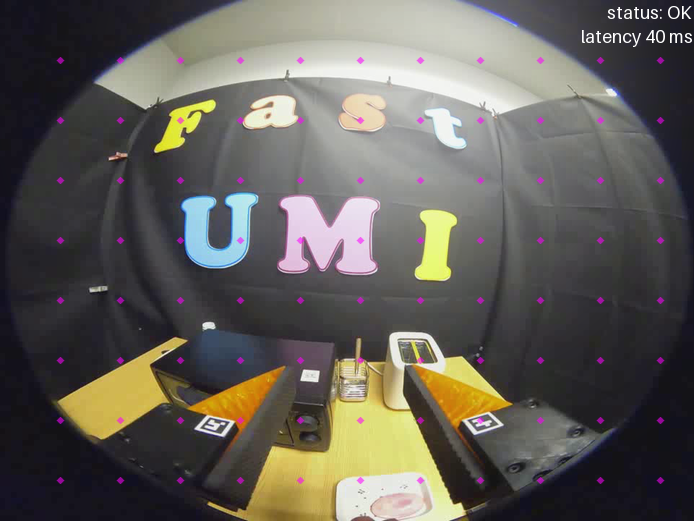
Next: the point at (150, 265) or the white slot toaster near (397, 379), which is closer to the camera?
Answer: white slot toaster near (397, 379)
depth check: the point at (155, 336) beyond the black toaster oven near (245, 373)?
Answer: Yep.
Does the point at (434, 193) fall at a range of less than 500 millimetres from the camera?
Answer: Nope.
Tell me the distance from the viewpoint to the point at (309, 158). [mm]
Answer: 815
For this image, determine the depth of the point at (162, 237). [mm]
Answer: 763
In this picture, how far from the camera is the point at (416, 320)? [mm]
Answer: 887
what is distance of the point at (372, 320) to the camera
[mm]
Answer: 866
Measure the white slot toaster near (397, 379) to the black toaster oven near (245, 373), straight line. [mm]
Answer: 316
